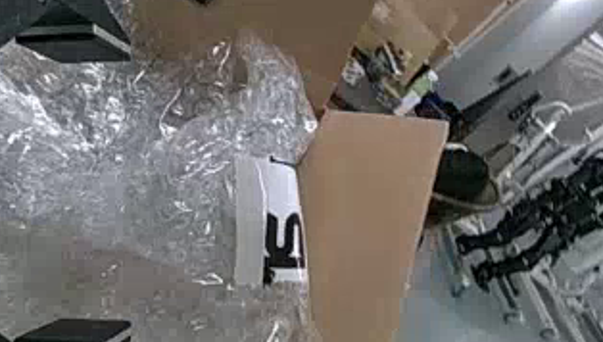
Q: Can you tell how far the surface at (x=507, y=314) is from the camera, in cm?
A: 292.6 centimetres.
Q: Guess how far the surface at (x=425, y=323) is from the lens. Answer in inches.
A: 88.5 inches.
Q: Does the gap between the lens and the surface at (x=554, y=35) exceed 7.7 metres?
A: No.
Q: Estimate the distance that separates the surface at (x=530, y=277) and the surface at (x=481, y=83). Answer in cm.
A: 248.4 centimetres.
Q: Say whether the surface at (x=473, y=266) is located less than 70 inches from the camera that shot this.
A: No.
